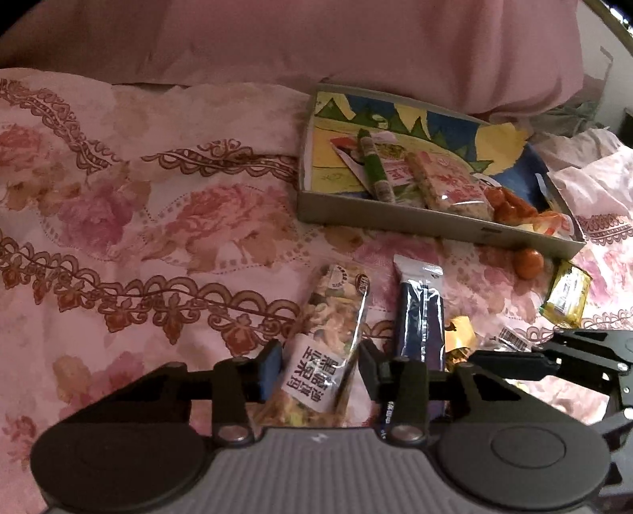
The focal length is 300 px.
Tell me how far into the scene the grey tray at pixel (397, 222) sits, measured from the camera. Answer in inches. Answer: The camera is 10.1 in from the grey tray at pixel (397, 222).
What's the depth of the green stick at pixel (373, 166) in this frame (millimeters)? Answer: Maybe 289 mm.
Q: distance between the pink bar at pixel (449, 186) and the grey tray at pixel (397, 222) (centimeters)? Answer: About 7.6 cm.
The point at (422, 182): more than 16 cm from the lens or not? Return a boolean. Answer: true
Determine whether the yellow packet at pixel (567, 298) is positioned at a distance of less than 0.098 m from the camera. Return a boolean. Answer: false
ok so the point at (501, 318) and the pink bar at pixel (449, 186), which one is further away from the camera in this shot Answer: The pink bar at pixel (449, 186) is further away.
